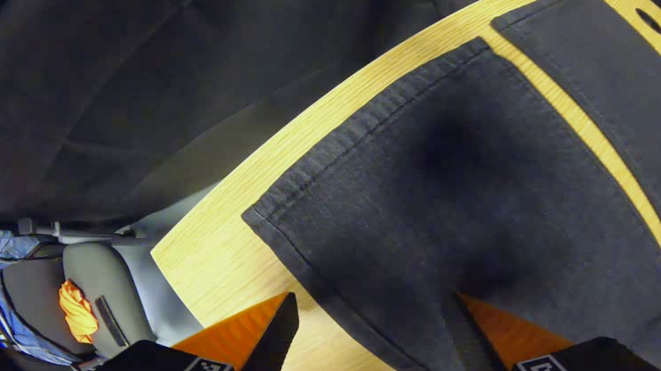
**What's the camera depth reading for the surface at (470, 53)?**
About 16.6 centimeters.

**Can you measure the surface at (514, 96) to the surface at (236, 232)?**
About 22.0 centimeters.

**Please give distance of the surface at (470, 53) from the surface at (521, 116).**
About 6.3 centimeters.

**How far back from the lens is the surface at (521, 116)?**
About 15.6 centimeters.

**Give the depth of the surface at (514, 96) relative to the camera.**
About 15.8 centimeters.

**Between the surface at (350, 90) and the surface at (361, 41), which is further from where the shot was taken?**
The surface at (361, 41).

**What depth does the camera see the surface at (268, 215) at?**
About 18.1 centimeters.

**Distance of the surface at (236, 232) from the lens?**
About 18.7 centimeters.

